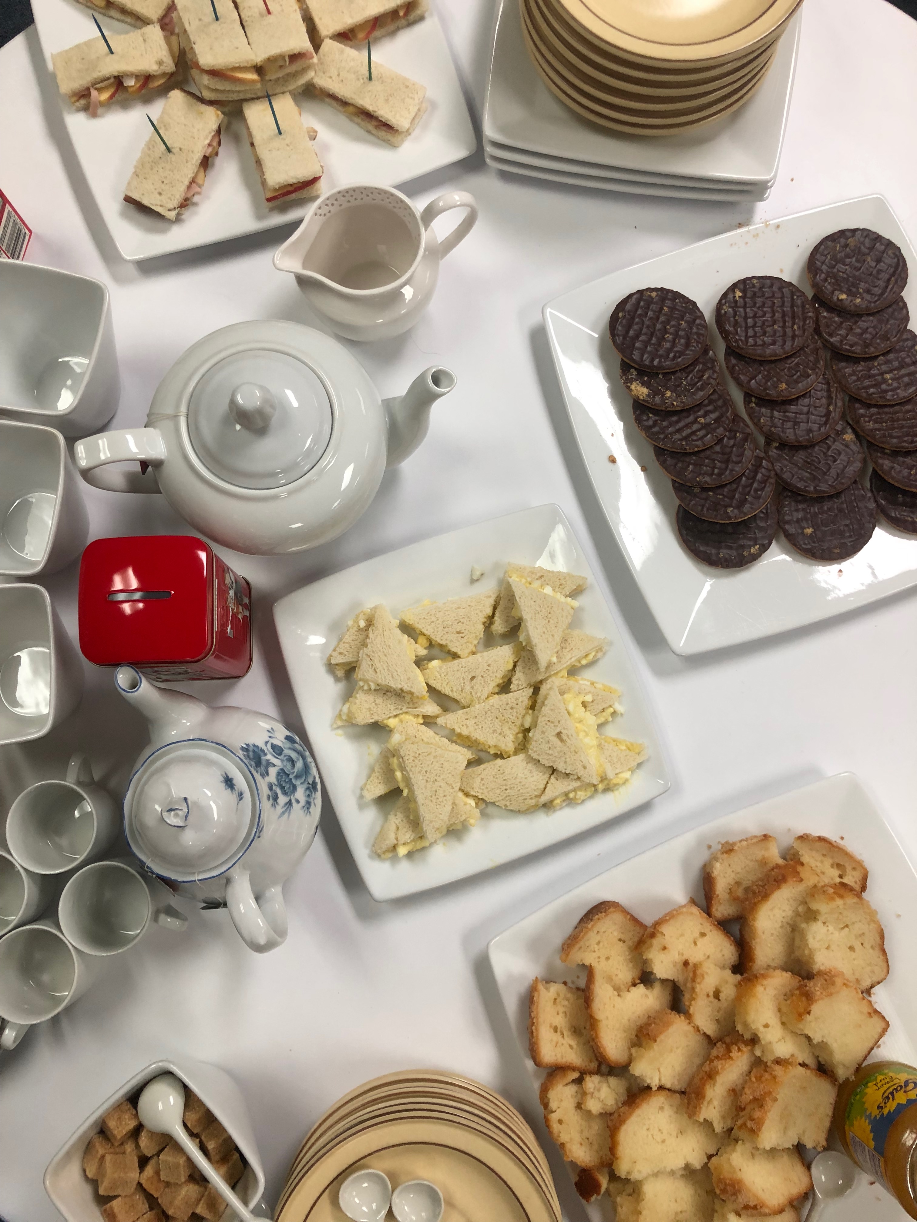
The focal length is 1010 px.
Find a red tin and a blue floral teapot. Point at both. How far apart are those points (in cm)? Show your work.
Red tin: at (164, 609), depth ~ 62.9 cm
Blue floral teapot: at (220, 806), depth ~ 60.3 cm
Offset in the image plane ~ 12.5 cm
Depth offset = 62.9 - 60.3 = 2.6 cm
Distance = sqrt(offset in the image plane**2 + depth offset**2) = sqrt(12.5**2 + 2.6**2) = 12.8 cm
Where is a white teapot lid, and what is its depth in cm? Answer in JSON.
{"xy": [259, 418], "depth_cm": 60.9}
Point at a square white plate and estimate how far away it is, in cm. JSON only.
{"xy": [362, 743], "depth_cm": 79.5}
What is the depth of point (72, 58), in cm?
79.2
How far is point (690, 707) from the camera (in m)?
0.831
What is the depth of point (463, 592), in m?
0.815
